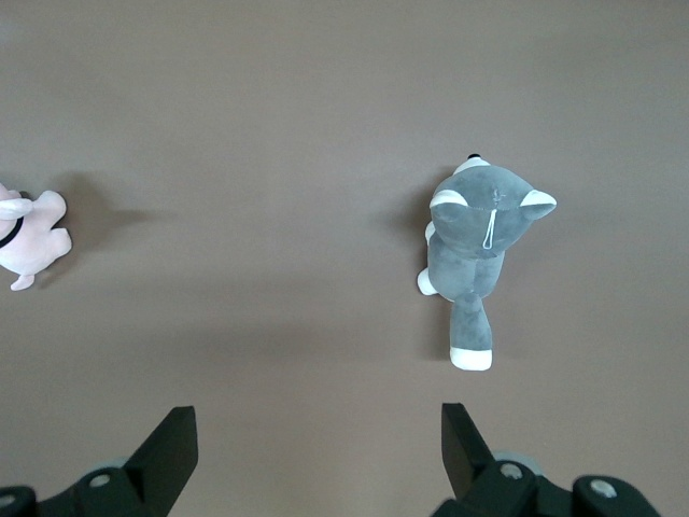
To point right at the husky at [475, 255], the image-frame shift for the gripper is up.
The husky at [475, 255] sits 502 mm from the camera.
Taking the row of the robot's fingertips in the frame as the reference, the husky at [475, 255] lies above it.
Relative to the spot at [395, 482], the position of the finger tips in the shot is higher.
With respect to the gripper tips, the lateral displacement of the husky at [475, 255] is 169 mm to the right.
